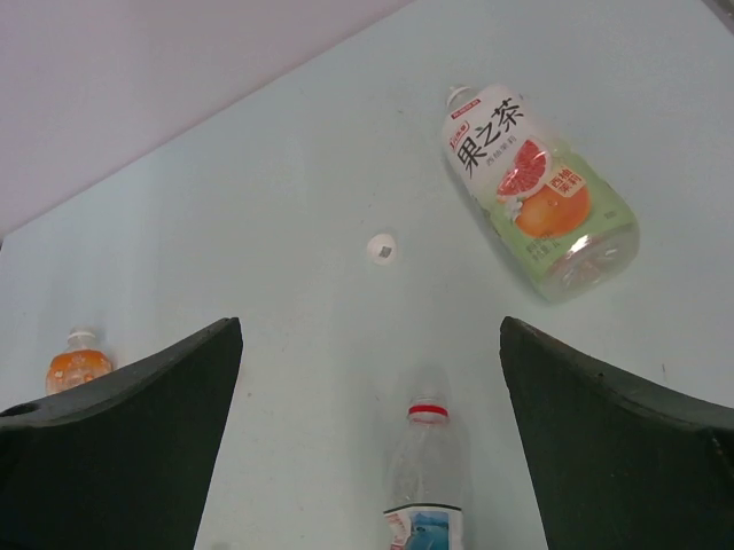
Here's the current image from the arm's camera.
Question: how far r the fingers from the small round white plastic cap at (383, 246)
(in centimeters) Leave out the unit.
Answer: 30.7

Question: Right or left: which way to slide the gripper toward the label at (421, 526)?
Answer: right

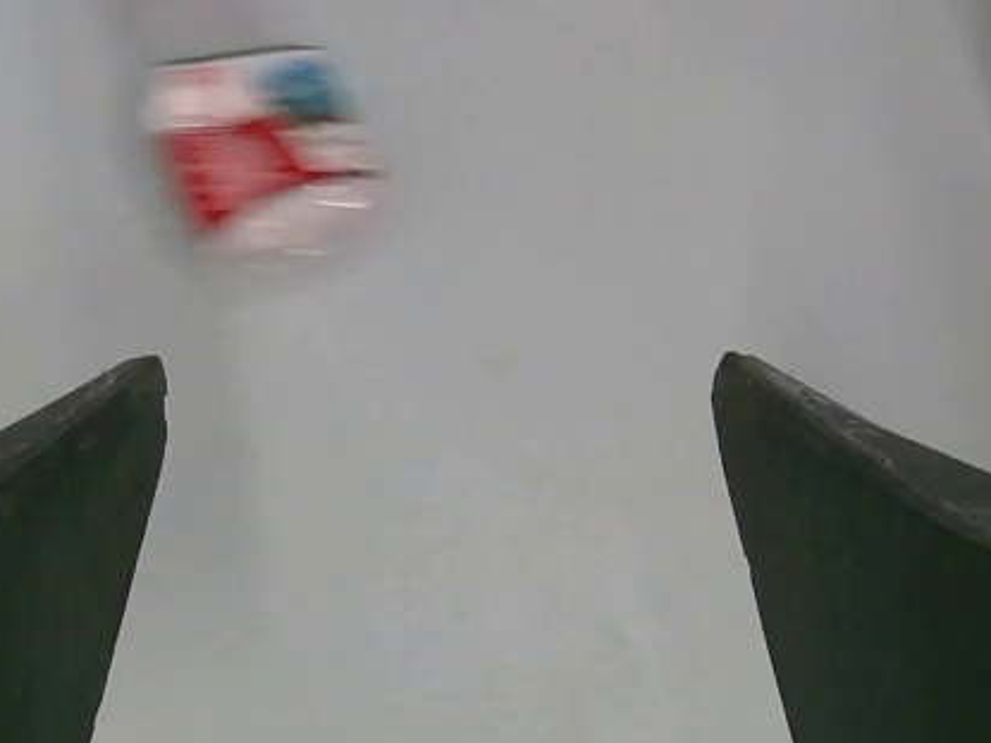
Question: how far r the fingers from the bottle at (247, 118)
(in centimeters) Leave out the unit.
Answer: 20.8

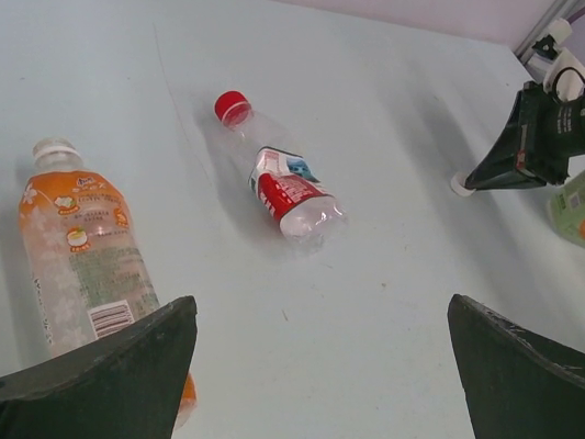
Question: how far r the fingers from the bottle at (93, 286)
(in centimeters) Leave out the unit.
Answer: 17.0

